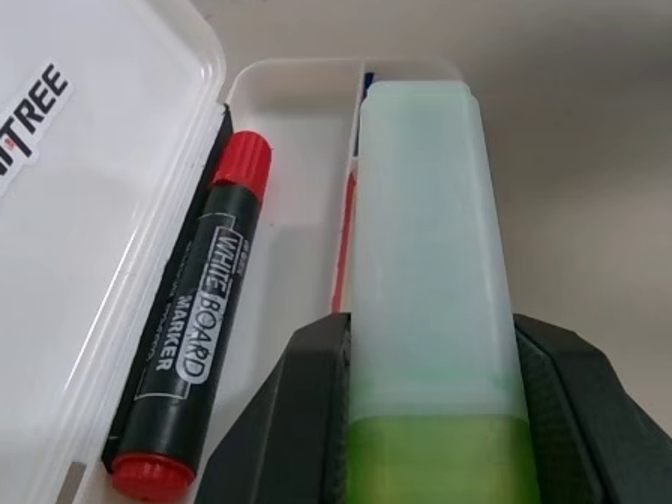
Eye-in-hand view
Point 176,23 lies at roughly 20.9 centimeters from the camera.
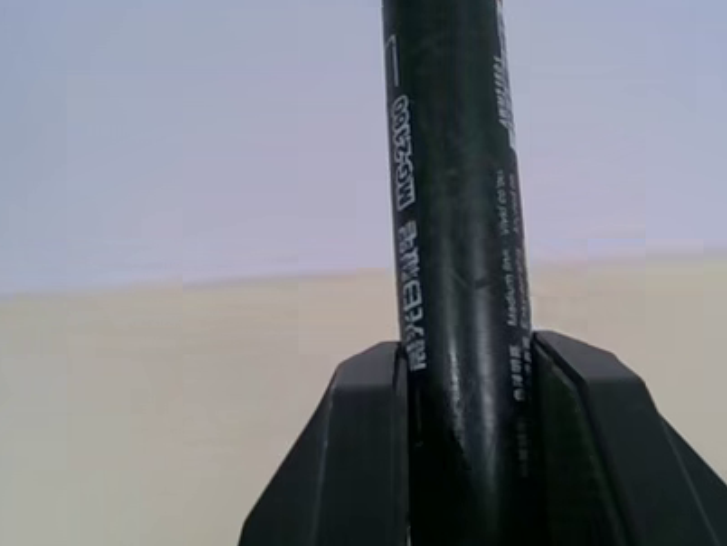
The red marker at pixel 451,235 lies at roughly 9.1 centimeters from the camera.
